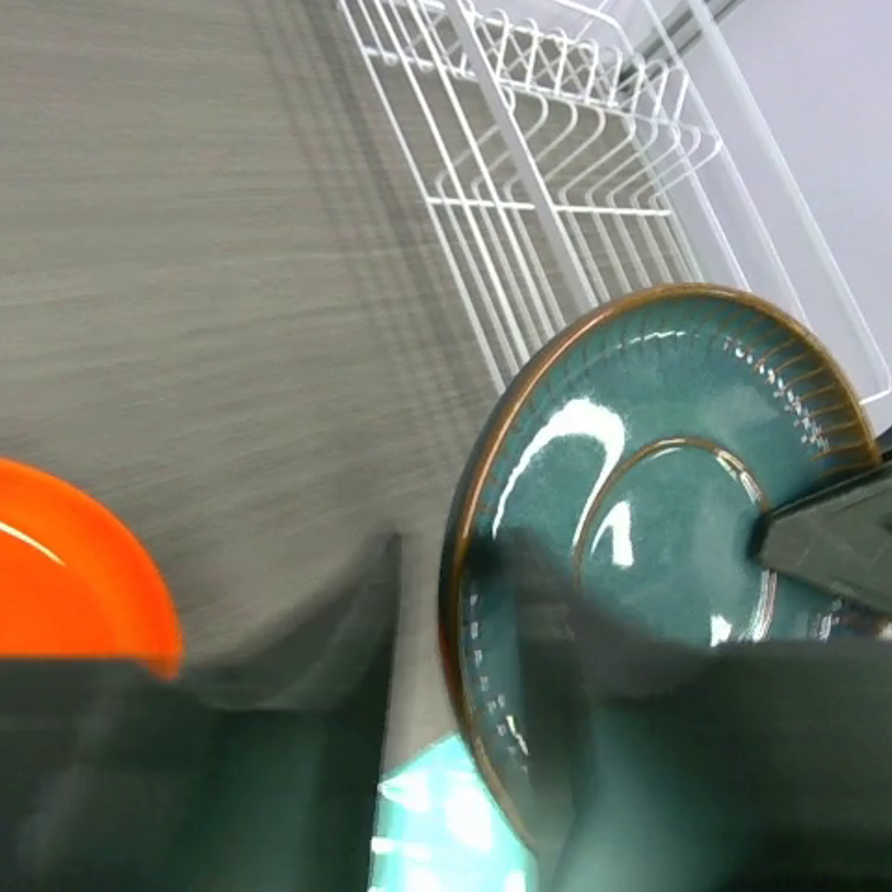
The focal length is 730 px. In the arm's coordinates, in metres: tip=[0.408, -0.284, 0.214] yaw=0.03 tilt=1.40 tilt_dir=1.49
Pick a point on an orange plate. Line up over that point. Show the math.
Orange plate: pixel (6, 562)
Spot straight below the gripper: (461, 539)
Error right in the picture: about -0.073 m
Error up in the picture: about 0.030 m, ignoring height (the point only appears below the landing spot because of the viewpoint)
Picture right, in the arm's axes = (cos(yaw), sin(yaw)) = (cos(0.03), sin(0.03)) = (1.000, 0.030)
Picture up, in the arm's axes = (-sin(yaw), cos(yaw)) = (-0.030, 1.000)
Move = error right * picture right + error up * picture up = -0.073 * (1.000, 0.030) + 0.030 * (-0.030, 1.000) = (-0.074, 0.028) m
Goal = tip + move = (0.408, -0.284) + (-0.074, 0.028) = (0.334, -0.256) m
Length of the move = sqrt((-0.074)^2 + 0.028^2) = 0.079 m
Already lined up (within 0.02 m)? 0.079 >= 0.02, so no
